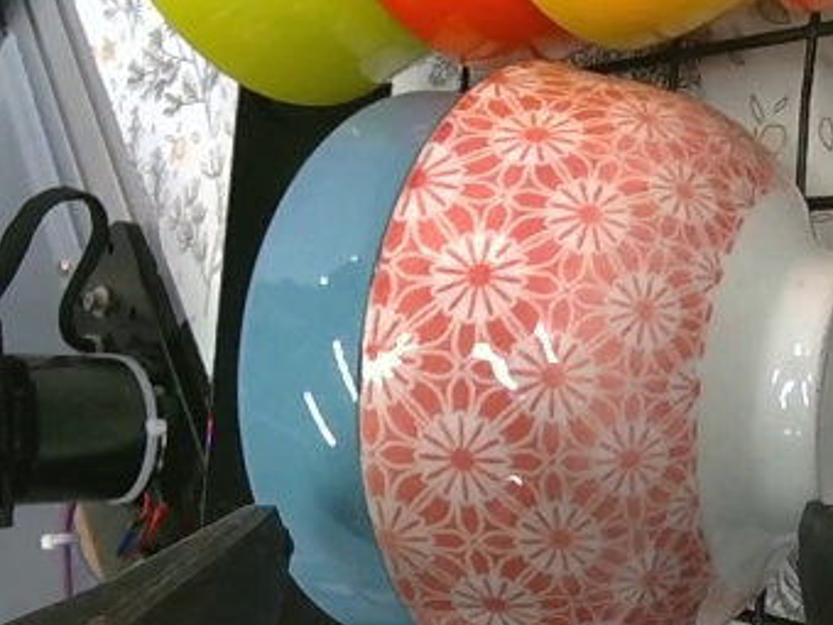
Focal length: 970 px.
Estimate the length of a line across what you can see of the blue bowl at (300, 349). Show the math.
Actual size: about 9.0 cm
Edge pixels: (321, 609), (355, 112)
Size in pixels = sqrt((355 - 321)^2 + (609 - 112)^2) = 498 px
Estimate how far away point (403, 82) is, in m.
0.322
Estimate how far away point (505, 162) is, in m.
0.142
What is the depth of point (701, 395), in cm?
13.7
